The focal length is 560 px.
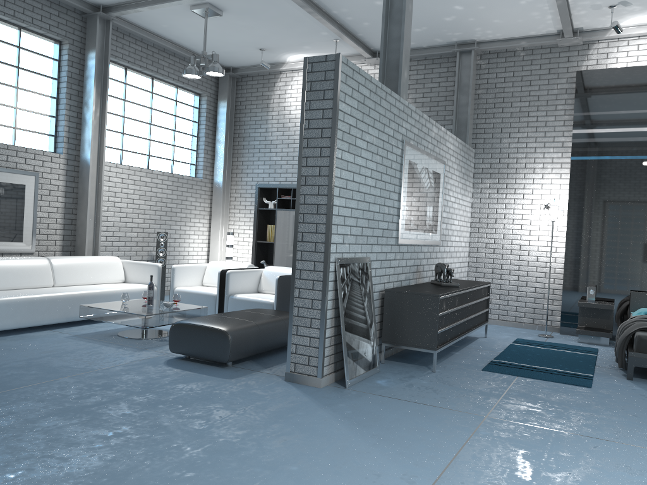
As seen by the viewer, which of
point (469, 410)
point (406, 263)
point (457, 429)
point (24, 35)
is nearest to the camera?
point (457, 429)

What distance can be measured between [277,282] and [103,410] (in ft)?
9.86

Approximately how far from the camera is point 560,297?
24.9 feet

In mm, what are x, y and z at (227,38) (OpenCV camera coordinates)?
(-1447, -3060, 8415)

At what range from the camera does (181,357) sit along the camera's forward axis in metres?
4.90

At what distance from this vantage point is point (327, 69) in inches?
166

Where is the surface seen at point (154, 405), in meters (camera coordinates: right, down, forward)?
(-1.08, 1.04, 3.56)

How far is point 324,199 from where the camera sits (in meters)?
4.21

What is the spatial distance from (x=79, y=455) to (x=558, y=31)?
7392 mm

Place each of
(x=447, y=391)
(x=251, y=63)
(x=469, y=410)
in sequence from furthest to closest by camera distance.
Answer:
(x=251, y=63) > (x=447, y=391) > (x=469, y=410)

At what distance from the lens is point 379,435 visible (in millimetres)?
3262

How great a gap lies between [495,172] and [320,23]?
10.6 feet

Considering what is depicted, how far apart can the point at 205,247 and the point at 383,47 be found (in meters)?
5.62

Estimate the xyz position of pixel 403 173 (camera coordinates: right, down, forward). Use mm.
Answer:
(780, -669, 5470)

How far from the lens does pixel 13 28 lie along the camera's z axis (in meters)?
6.88

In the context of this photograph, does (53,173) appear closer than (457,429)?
No

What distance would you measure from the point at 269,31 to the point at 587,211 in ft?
16.4

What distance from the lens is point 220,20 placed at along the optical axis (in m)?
7.69

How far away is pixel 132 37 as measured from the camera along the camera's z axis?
8.27 metres

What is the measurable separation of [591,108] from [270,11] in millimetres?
4366

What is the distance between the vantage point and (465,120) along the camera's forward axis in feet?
26.3

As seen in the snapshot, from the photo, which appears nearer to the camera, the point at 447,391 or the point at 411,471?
the point at 411,471

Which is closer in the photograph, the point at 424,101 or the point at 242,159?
the point at 424,101
